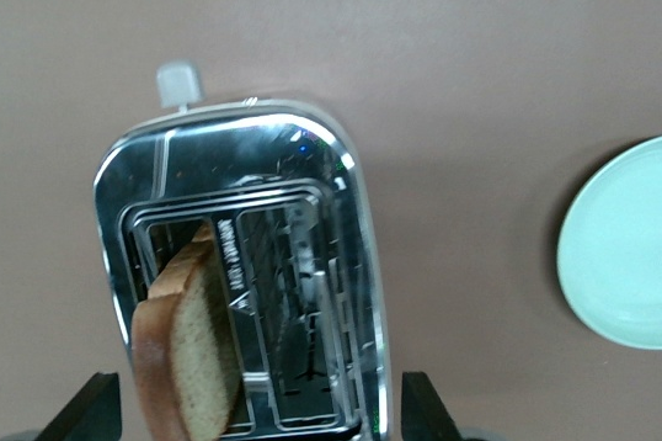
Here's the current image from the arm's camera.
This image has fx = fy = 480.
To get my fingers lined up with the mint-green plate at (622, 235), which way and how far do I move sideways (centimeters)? 30.9cm right
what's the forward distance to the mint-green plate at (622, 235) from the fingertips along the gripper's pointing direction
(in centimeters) Around 26.7cm
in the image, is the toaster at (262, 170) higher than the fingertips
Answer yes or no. Yes
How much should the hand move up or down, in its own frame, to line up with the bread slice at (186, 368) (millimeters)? 31mm down
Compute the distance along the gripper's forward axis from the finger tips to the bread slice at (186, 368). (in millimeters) Around 79mm
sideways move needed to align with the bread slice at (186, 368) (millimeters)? 45mm left
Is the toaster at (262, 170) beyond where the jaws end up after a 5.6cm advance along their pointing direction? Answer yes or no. Yes
